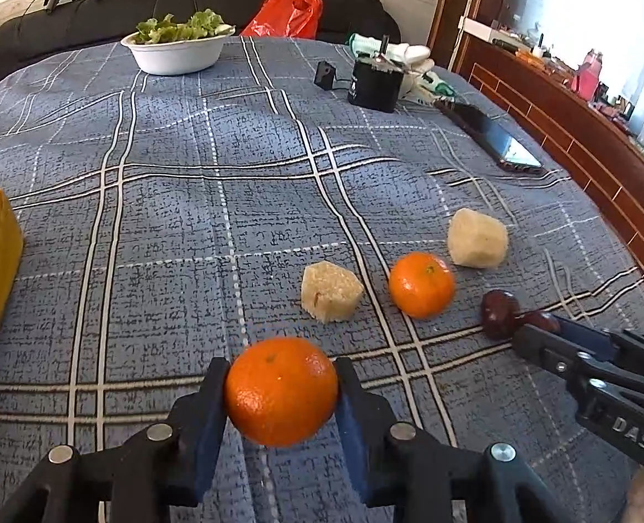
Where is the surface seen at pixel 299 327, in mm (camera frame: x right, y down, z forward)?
(-11, 32, 161)

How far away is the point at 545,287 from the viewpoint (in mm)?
215

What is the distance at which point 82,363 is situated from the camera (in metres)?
0.123

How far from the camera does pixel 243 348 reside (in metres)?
0.148

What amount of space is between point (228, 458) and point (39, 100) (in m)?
0.455

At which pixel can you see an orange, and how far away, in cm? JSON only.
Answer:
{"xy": [281, 390], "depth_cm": 9.2}

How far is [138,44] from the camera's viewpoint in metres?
0.303

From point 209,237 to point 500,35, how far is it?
129.9 cm

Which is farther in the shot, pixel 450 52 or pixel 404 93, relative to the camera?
pixel 450 52

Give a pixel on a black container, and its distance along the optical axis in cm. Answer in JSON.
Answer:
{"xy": [374, 84], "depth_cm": 33.3}

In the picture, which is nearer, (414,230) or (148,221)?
(148,221)

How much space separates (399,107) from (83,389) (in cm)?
41.8

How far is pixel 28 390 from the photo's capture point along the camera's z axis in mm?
105

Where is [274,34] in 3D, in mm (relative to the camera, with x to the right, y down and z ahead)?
(-120, -678, 842)

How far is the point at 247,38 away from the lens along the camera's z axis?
47.1 centimetres

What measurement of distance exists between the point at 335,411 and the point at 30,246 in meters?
0.204

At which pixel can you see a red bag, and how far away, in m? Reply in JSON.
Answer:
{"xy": [285, 12], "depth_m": 0.808}

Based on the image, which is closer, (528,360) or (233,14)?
(528,360)

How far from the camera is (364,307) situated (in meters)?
0.178

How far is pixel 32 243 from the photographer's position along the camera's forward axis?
0.515 ft
